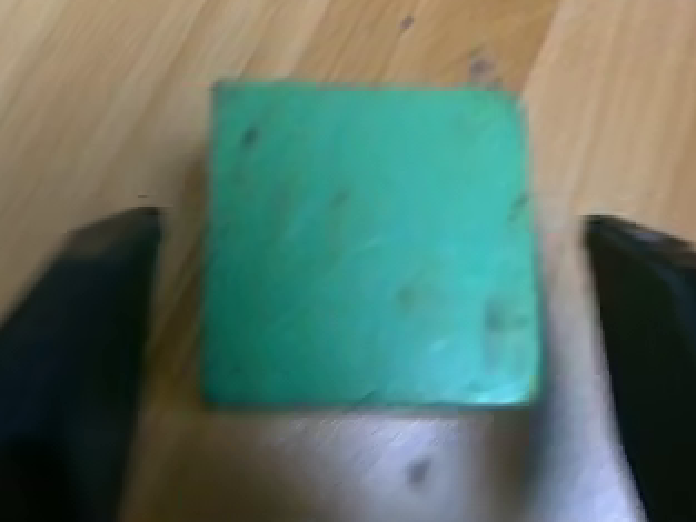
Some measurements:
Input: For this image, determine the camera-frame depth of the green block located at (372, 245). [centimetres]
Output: The depth is 10.5 cm.
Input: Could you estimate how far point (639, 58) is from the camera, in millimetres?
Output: 157 mm, roughly.
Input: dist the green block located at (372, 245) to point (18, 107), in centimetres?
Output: Estimated: 7.7 cm.
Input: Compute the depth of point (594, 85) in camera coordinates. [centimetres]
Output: Close to 15.6 cm.
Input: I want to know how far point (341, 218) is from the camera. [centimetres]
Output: Around 10.6 cm.
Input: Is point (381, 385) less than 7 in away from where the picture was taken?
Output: Yes
